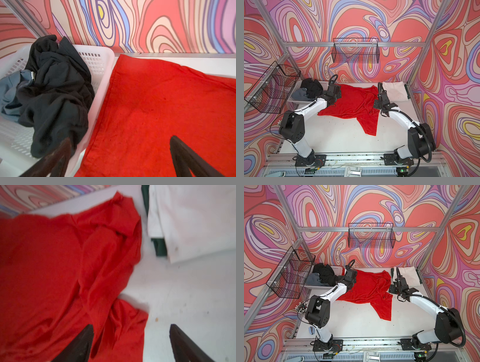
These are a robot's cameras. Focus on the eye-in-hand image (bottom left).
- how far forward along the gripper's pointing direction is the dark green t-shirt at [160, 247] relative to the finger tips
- 16.1 cm
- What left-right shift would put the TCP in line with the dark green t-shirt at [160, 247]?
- right by 7.1 cm
